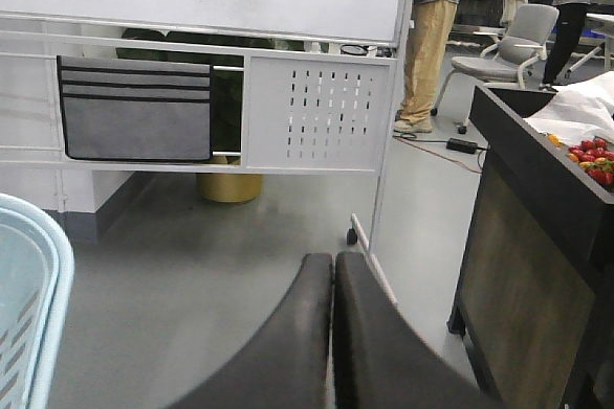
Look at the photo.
the light-blue basket distance from fingertips = 0.264 m
